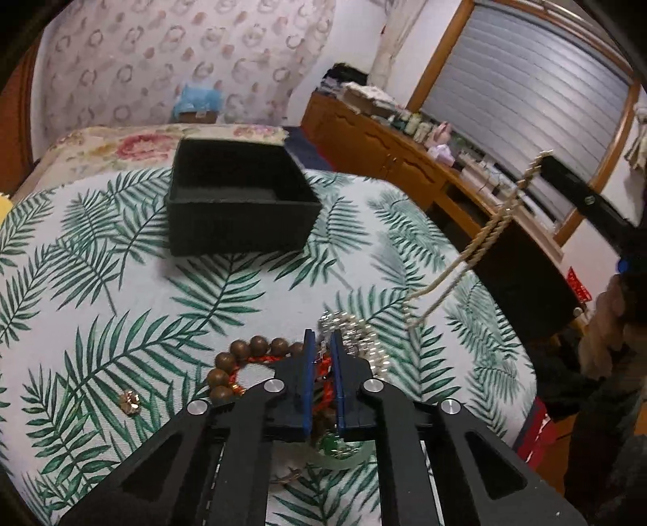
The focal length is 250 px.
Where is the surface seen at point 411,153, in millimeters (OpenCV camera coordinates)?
(518, -713, 1264)

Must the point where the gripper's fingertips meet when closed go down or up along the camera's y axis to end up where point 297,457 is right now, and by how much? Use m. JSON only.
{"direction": "down", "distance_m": 0.077}

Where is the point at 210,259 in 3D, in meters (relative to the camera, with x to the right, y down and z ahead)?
(-0.096, -0.013, 0.196)

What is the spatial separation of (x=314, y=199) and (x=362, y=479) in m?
0.225

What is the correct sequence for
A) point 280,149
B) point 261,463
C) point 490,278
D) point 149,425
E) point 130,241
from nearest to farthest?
point 261,463
point 149,425
point 130,241
point 280,149
point 490,278

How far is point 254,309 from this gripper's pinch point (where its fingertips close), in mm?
74

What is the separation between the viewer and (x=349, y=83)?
57.74 inches

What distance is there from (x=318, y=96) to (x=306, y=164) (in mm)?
1275

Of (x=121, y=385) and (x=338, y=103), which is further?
(x=338, y=103)

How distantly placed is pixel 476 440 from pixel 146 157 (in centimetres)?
111.4

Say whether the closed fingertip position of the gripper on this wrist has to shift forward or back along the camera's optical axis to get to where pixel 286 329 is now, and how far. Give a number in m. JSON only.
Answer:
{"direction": "forward", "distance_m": 0.052}

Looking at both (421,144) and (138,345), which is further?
(421,144)

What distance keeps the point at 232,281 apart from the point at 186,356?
7.3 cm

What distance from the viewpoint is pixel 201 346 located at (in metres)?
0.148

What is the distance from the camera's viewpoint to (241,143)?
240 millimetres

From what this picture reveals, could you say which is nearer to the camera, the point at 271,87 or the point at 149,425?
the point at 149,425

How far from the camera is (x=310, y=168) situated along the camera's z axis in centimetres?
106.2

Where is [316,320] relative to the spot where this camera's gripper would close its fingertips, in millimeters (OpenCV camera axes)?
(-5, 1, 67)

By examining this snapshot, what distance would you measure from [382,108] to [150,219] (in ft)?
5.805

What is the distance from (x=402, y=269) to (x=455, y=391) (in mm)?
154

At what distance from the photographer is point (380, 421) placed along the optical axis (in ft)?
0.209

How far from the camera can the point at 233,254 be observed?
21.0 centimetres

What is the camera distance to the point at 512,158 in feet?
3.695

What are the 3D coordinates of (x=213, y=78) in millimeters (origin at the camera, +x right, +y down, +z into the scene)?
(-839, -1503, 1312)

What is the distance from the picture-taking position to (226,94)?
1.475m

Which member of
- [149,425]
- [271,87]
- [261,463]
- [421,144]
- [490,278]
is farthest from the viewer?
[271,87]

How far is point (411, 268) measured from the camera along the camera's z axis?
297 millimetres
